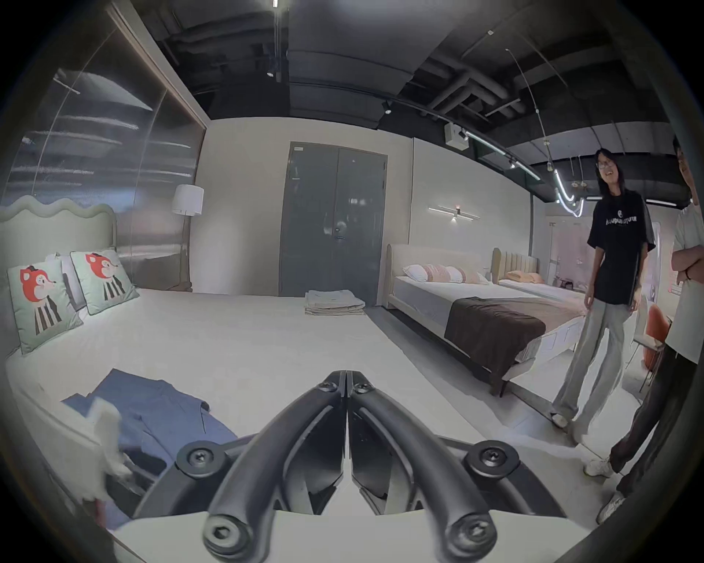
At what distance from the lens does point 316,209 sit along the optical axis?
106.73 inches

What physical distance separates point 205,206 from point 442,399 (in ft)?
10.569

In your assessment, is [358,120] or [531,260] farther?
[531,260]

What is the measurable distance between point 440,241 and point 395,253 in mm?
950

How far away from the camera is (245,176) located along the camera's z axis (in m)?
2.381

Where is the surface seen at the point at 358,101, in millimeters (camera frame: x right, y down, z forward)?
(84, -2327, 2009)

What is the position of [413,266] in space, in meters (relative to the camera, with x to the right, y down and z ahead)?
(0.826, -0.220, 2.727)

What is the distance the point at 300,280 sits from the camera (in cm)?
283.1

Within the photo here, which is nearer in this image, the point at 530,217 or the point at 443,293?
the point at 443,293

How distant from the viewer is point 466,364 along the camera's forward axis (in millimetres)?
1524

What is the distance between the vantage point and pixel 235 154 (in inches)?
89.55

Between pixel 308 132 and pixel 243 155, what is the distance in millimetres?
988

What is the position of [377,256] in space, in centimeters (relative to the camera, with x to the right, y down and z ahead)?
(37.2, -38.0, 303.3)

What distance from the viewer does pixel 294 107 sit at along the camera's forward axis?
214.9 centimetres

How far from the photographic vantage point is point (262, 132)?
7.549ft

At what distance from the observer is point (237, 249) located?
2530 millimetres

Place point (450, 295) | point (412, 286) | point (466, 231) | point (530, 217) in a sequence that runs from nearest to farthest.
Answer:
point (450, 295), point (412, 286), point (466, 231), point (530, 217)

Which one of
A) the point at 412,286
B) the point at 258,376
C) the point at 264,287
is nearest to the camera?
the point at 258,376

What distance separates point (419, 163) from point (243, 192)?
2.702 m

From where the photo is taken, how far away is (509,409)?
916mm

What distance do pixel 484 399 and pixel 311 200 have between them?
2.881m

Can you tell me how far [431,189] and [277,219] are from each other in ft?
7.963

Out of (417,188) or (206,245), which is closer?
(206,245)
